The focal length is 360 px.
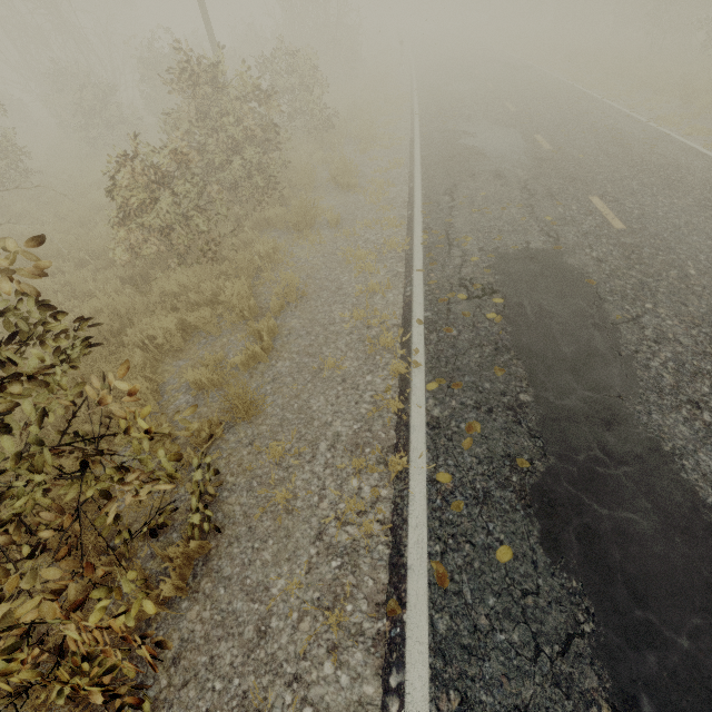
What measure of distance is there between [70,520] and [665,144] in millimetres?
14284

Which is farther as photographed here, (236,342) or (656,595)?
(236,342)

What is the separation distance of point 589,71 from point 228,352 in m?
24.4

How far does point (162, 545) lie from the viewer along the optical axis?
351 cm

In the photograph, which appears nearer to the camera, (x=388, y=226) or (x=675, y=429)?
(x=675, y=429)

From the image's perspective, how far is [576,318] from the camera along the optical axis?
489cm

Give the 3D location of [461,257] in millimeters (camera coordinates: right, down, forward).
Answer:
(1901, -1780, 6438)

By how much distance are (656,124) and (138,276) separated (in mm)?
15922

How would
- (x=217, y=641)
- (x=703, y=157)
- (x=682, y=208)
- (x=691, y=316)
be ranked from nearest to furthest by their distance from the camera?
1. (x=217, y=641)
2. (x=691, y=316)
3. (x=682, y=208)
4. (x=703, y=157)

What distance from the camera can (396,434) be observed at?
4094 millimetres

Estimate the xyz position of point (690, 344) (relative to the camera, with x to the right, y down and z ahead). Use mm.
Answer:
(4079, -143, 4344)

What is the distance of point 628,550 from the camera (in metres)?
2.89

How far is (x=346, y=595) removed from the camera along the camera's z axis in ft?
9.98

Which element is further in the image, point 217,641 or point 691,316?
point 691,316

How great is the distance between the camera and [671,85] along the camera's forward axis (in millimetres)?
15180

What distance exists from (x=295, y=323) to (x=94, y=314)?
3.59 metres

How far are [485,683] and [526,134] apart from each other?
531 inches

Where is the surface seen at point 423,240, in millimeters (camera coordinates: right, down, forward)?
(1345, -2301, 7113)

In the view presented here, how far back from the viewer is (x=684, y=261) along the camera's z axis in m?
5.57

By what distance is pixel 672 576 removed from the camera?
8.94 ft

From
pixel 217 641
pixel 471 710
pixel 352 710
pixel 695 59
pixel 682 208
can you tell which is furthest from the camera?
pixel 695 59
